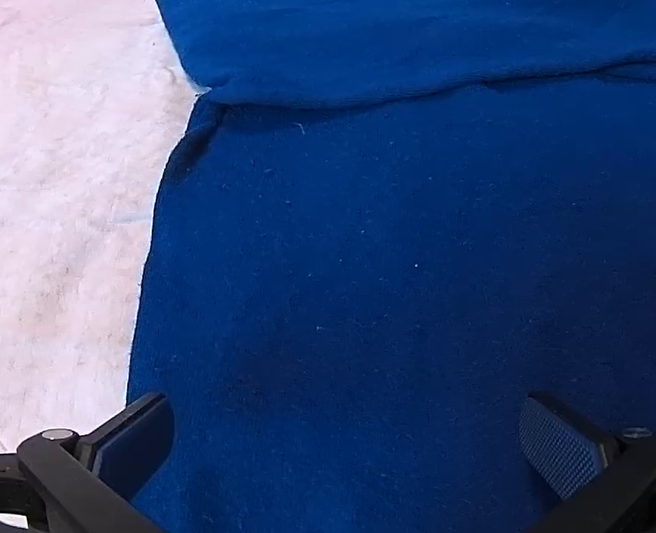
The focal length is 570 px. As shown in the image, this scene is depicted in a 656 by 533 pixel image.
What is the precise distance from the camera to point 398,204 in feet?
0.733

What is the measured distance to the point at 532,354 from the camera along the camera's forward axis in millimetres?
175

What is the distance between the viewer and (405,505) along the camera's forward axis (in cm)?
14.9

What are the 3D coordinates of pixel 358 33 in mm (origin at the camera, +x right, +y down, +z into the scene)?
(16, -127, 295)

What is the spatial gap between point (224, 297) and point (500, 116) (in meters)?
0.150

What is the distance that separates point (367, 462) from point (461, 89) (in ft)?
0.616

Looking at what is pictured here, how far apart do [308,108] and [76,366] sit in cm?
15.7

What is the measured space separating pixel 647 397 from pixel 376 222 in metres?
0.118

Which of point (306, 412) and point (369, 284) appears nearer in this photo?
point (306, 412)

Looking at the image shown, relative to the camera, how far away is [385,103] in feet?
0.872

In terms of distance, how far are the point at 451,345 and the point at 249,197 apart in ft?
0.346

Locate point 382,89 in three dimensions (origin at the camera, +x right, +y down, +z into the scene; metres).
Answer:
(0.026, -0.086, 0.267)

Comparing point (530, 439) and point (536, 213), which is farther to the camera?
point (536, 213)

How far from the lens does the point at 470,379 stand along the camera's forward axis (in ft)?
0.564

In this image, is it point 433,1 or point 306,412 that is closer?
point 306,412

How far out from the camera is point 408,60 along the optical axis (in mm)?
281

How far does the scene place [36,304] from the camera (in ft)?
0.700

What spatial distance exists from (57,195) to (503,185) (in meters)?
0.205

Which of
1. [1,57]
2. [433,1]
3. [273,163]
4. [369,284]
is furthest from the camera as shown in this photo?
[1,57]

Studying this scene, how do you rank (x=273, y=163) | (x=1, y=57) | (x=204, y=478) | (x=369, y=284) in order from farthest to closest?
(x=1, y=57) > (x=273, y=163) > (x=369, y=284) > (x=204, y=478)

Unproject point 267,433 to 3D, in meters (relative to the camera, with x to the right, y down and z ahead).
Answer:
(-0.019, 0.051, 0.169)

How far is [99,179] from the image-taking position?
259 mm

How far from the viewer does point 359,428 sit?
16.6cm
